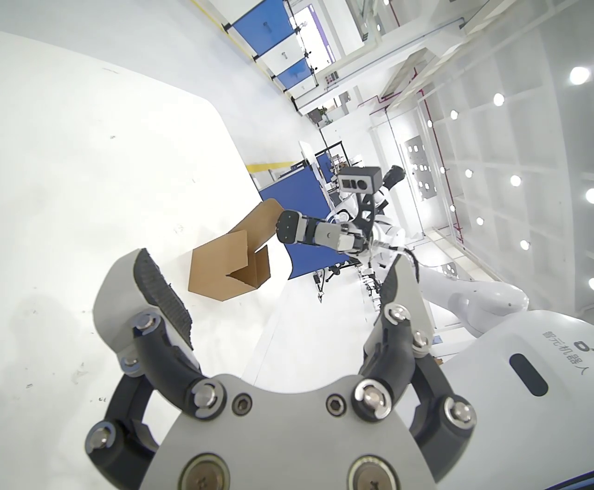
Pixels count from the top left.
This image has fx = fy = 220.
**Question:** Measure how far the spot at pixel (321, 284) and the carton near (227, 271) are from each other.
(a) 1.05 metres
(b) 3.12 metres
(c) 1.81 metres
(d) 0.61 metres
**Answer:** b

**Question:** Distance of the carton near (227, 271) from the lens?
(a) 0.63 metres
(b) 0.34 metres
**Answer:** b

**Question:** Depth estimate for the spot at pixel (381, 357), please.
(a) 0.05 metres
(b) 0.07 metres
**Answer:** b

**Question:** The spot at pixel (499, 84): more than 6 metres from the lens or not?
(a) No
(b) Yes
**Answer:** a

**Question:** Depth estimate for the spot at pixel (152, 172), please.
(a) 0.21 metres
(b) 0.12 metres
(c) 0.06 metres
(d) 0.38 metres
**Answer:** d

